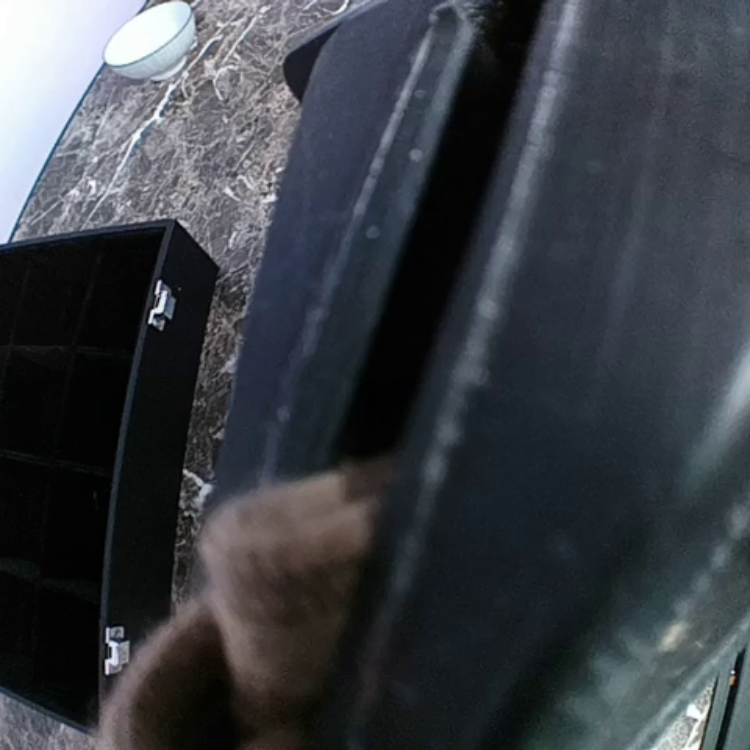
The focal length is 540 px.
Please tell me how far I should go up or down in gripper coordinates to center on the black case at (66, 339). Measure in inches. down by 1.4 in
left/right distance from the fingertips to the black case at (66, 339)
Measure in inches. left by 11.1 in
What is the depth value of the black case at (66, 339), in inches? about 14.5 in
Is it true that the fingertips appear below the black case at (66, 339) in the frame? yes
